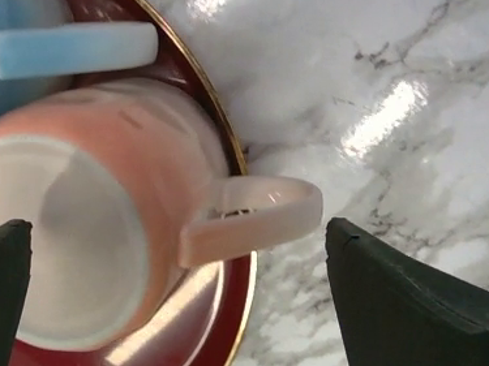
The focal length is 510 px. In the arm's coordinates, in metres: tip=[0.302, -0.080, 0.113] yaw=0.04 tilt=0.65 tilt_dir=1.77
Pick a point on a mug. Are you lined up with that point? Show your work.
Mug: at (114, 168)
Spot straight below the gripper: (179, 227)
Offset right in the picture ≈ -0.017 m
Offset up in the picture ≈ 0.019 m
Picture right, in the arm's axes = (cos(yaw), sin(yaw)) = (cos(0.04), sin(0.04)) = (0.999, 0.040)
Picture up, in the arm's axes = (-sin(yaw), cos(yaw)) = (-0.040, 0.999)
Move = offset right * picture right + offset up * picture up = -0.017 * (0.999, 0.040) + 0.019 * (-0.040, 0.999) = (-0.018, 0.018) m
Target = tip + move = (0.302, -0.080) + (-0.018, 0.018) = (0.284, -0.062) m
Distance to move = sqrt((-0.018)^2 + 0.018^2) = 0.025 m
Lined up (within 0.02 m)? 0.025 >= 0.02, so no
